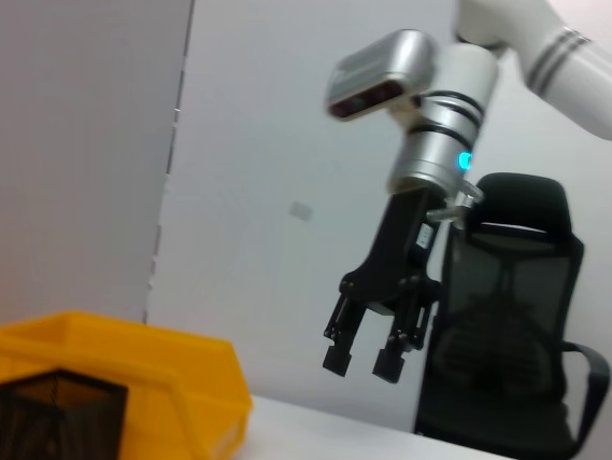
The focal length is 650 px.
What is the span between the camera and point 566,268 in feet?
7.36

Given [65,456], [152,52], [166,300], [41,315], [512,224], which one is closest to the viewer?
[65,456]

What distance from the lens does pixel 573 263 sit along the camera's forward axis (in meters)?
2.23

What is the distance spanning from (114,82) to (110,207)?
0.15 meters

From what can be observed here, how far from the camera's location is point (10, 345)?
55.5cm

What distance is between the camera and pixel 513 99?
2.40 m

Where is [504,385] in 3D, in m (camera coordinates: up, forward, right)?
(-0.525, 2.217, 0.672)

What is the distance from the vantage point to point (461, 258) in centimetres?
232.7

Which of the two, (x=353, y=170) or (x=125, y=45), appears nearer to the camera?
(x=125, y=45)

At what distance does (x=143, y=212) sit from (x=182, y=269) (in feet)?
0.33

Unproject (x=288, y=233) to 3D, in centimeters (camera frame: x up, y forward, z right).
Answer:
(-0.4, 89.4, -2.4)

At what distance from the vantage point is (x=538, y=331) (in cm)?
222.3

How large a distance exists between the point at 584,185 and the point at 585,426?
914mm

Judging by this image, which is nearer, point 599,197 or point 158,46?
point 158,46

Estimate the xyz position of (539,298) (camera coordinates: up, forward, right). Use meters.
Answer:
(-0.236, 2.247, 0.798)

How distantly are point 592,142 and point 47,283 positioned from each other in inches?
84.04

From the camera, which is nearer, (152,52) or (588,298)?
(152,52)

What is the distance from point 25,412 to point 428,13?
661 millimetres

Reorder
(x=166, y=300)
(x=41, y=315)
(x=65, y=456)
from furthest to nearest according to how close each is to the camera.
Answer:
(x=166, y=300) > (x=41, y=315) > (x=65, y=456)

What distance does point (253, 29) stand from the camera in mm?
885

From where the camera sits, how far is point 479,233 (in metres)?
2.32

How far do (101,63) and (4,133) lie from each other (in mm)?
159

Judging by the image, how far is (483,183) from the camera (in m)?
2.31
